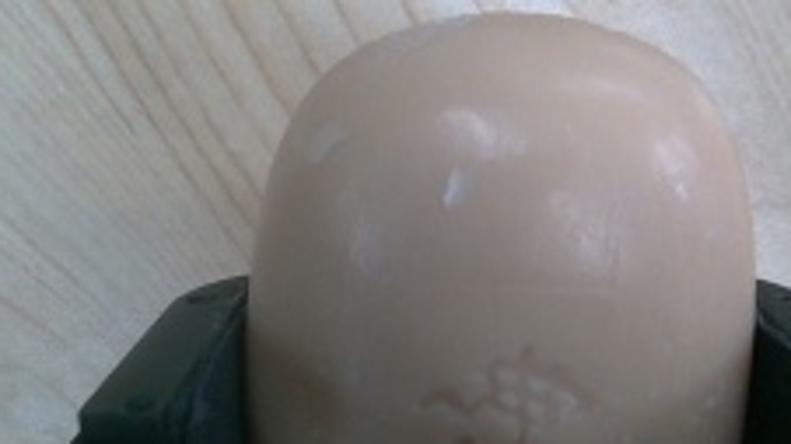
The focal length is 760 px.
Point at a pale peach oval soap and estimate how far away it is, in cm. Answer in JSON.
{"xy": [502, 281], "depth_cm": 7.3}
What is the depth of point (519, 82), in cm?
7.4
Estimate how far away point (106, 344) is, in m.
0.128
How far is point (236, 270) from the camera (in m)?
0.126
